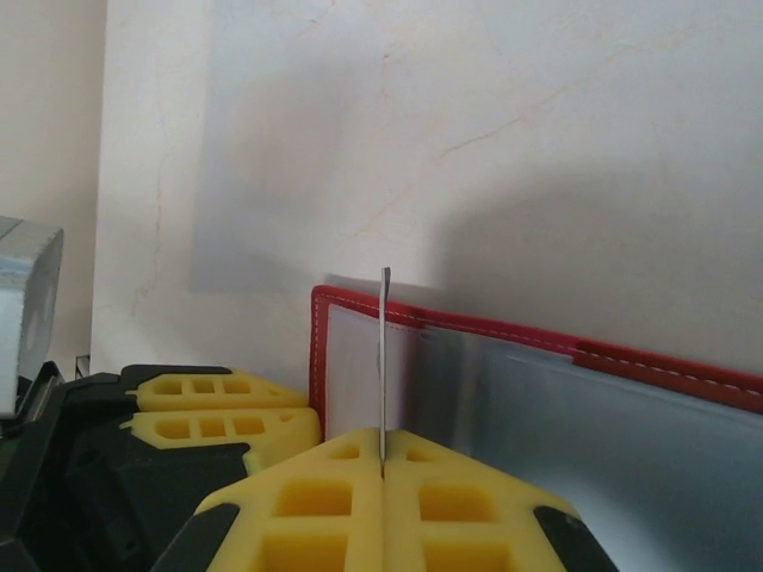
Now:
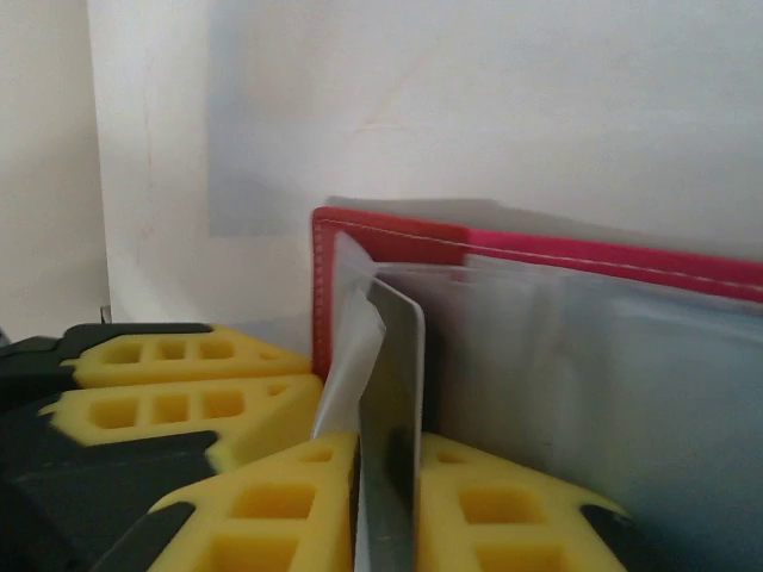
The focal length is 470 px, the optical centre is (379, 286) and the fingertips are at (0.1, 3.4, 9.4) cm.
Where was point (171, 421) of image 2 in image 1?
[214, 435]
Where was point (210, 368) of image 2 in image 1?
[234, 400]
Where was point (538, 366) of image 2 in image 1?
[468, 399]
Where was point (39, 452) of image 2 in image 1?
[129, 451]
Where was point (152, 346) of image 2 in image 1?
[188, 382]
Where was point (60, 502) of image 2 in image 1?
[139, 488]
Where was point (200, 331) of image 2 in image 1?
[223, 373]
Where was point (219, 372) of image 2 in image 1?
[242, 403]
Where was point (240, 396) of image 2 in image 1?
[260, 420]
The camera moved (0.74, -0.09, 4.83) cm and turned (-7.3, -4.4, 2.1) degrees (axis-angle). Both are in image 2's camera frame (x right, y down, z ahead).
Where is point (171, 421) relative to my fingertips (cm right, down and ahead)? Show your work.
Same point in image 1: (214, 435)
Lens distortion: small
Without the rotation = (214, 435) rotated by (7.3, 4.4, -2.1) degrees = (262, 374)
Disparity in x = 262 − 171 = 91 px
Pixels from centre = 262 − 379 = -117 px
Depth = (focal length × move right − pixels from centre × move ahead) ÷ disparity = (470 × 0.74 − (-117) × 4.83) ÷ 91 = (347.8 − (-565.11)) ÷ 91 = 912.91 ÷ 91 = 10.0 cm
Right of the camera = (x − centre x) × depth ÷ focal length = (171 − 379) × 10.0 ÷ 470 = -4.4 cm
Down from the camera = (y − centre y) × depth ÷ focal length = (421 − 286) × 10.0 ÷ 470 = 2.9 cm
Offset = (right, down, depth) − fingertips = (-4.4, 2.9, 10.0) − (0.1, 3.4, 9.4) = (-4.5, -0.5, 0.6) cm
Would closing now pinch that exact spot? maybe
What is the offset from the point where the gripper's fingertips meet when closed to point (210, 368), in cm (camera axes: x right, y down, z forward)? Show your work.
Same point in image 1: (234, 400)
Lens distortion: small
Without the rotation = (234, 400) rotated by (7.3, 4.4, -2.1) degrees = (278, 341)
Disparity in x = 278 − 210 = 68 px
Pixels from centre = 278 − 379 = -101 px
Depth = (focal length × move right − pixels from centre × move ahead) ÷ disparity = (470 × 0.74 − (-101) × 4.83) ÷ 68 = (347.8 − (-487.83)) ÷ 68 = 835.63 ÷ 68 = 12.3 cm
Right of the camera = (x − centre x) × depth ÷ focal length = (210 − 379) × 12.3 ÷ 470 = -4.4 cm
Down from the camera = (y − centre y) × depth ÷ focal length = (368 − 286) × 12.3 ÷ 470 = 2.1 cm
Offset = (right, down, depth) − fingertips = (-4.4, 2.1, 12.3) − (0.1, 3.4, 9.4) = (-4.5, -1.3, 2.9) cm
Would closing now pinch that exact spot? no
